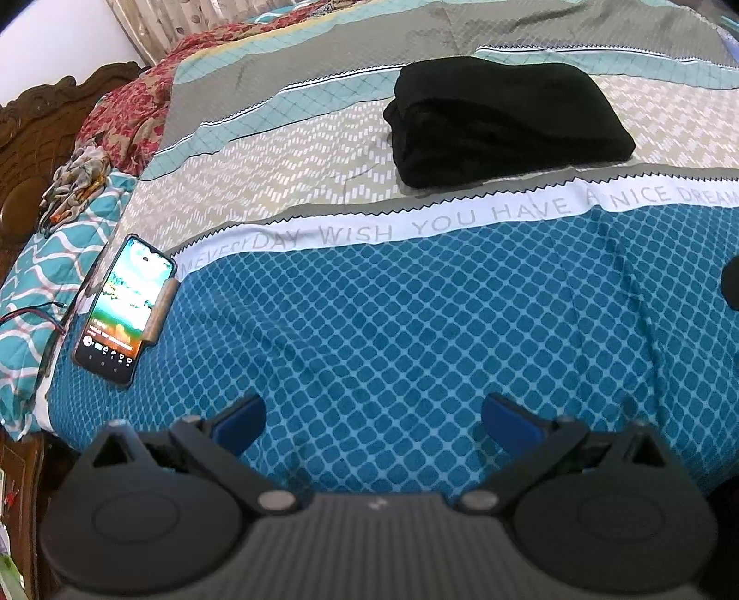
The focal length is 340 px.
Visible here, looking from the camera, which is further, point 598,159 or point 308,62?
point 308,62

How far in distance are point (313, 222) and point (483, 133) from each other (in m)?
0.174

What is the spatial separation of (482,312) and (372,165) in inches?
8.63

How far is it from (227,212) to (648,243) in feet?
1.393

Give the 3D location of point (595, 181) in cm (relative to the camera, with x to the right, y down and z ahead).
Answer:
(19.3, -12.2, 24.9)

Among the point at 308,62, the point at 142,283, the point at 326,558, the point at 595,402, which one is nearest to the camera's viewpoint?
the point at 326,558

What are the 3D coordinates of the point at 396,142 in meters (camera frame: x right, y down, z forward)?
(0.015, -0.160, 0.287)

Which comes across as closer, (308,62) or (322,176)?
(322,176)

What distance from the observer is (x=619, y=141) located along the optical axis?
23.4 cm

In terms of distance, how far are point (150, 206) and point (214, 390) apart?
479 millimetres

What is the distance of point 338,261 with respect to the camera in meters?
0.283

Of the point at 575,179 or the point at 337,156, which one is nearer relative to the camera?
the point at 575,179

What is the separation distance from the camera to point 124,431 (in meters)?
0.073

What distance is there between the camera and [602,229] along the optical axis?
0.717 ft

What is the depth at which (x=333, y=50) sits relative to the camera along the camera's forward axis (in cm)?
50.8

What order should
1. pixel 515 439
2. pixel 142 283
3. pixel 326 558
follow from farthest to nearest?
pixel 142 283 > pixel 515 439 > pixel 326 558

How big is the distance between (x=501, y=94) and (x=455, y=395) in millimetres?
273

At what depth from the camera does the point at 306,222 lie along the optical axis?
1.013ft

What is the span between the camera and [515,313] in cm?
21.3

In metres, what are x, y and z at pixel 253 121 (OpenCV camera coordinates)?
(-0.225, -0.348, 0.511)

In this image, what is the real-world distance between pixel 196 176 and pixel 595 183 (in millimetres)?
582

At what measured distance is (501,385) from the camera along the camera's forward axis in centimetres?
19.2

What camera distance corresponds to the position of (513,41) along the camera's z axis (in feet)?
1.334
